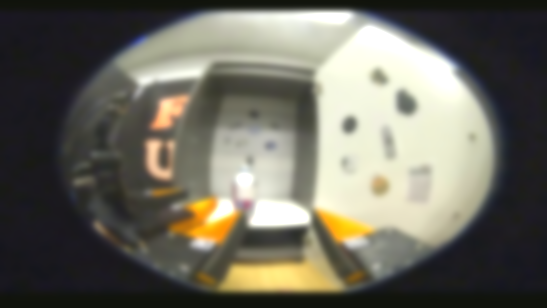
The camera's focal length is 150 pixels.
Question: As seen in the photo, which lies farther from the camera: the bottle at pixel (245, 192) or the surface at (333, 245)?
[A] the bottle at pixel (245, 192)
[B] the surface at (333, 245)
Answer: [A]

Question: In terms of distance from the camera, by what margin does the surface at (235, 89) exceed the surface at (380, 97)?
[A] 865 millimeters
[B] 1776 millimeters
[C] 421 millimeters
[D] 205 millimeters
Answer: [C]

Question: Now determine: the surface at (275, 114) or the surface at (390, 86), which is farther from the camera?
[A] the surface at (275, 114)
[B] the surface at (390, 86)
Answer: [A]

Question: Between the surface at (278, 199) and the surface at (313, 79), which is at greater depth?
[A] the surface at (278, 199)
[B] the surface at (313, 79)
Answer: [A]

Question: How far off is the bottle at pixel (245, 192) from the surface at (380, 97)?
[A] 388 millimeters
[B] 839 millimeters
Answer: [A]

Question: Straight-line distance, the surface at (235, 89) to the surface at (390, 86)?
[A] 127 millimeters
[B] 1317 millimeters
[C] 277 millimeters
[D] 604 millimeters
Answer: [D]

